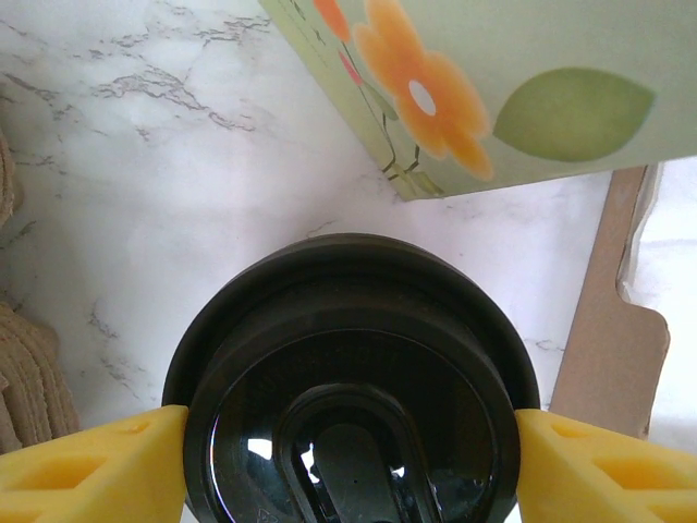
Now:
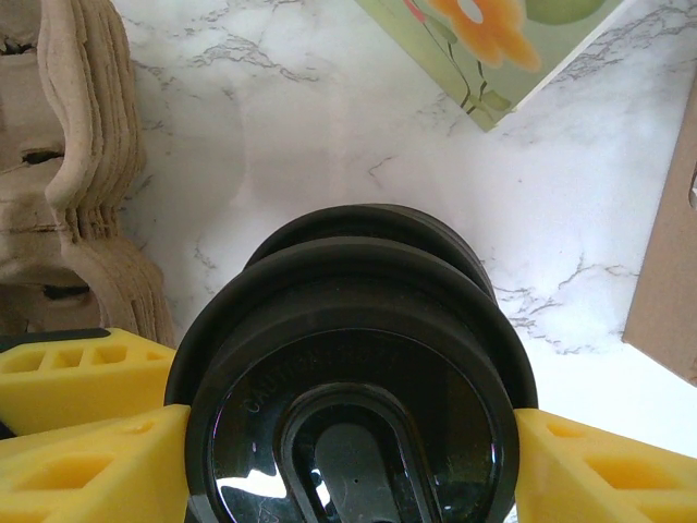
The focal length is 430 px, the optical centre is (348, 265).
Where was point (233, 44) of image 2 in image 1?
[152, 77]
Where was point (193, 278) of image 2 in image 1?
[85, 349]
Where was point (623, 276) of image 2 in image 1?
[551, 350]
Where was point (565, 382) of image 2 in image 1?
hidden
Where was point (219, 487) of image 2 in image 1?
moved
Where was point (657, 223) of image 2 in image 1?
[582, 303]
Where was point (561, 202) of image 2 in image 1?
[498, 277]
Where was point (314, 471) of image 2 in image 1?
moved
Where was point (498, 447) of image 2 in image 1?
on the gripper
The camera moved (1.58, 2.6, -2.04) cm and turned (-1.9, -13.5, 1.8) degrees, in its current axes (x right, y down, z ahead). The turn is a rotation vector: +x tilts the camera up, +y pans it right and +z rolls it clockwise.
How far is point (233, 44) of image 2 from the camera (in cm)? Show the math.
Same point in image 1: (152, 77)
Lens distortion: small
With the camera's turn undone = (152, 77) rotated by (1.9, 13.5, -1.8) degrees = (257, 79)
Disparity in y = 79 − 44 = 35 px
Pixels from centre = 79 − 265 = -186 px
Depth = (focal length × move down − pixels from centre × move ahead) / disparity = (430 × 2.6 − (-186) × (-2.04)) / 35 = (1118 − 379.44) / 35 = 738.56 / 35 = 21.1 cm
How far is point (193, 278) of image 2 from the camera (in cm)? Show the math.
Same point in image 1: (85, 349)
Lens distortion: small
With the camera's turn undone = (85, 349) rotated by (1.9, 13.5, -1.8) degrees = (212, 332)
Disparity in y = 332 − 278 = 54 px
Pixels from centre = 332 − 265 = 67 px
Depth = (focal length × move down − pixels from centre × move ahead) / disparity = (430 × 2.6 − 67 × (-2.04)) / 54 = (1118 − (-136.68)) / 54 = 1254.68 / 54 = 23.2 cm
